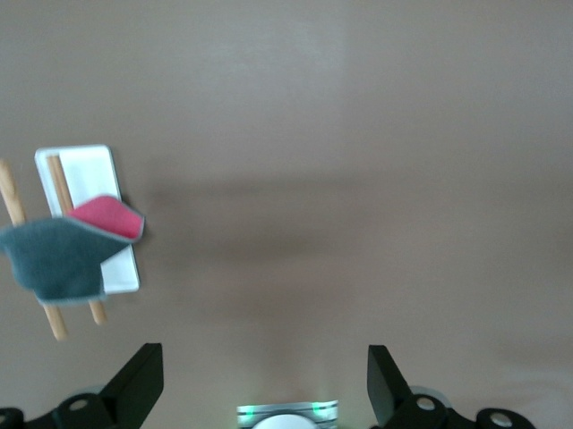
what depth is the rods at 58,180 at
Answer:
Approximately 0.424 m.
At what distance from the camera does the towel at 60,256 appear?
Answer:
Approximately 0.423 m.
How long would a straight line from the towel at 60,256 to the rods at 58,180 be?
Answer:
Approximately 0.094 m.
Give me the range from the camera to point 423,335.
Answer:
Approximately 0.661 m.
What is the depth value of point 287,273?
Answer:
Approximately 0.599 m.
Measure the straight-line distance from point 120,131 to point 267,415.
Answer:
Approximately 0.589 m.
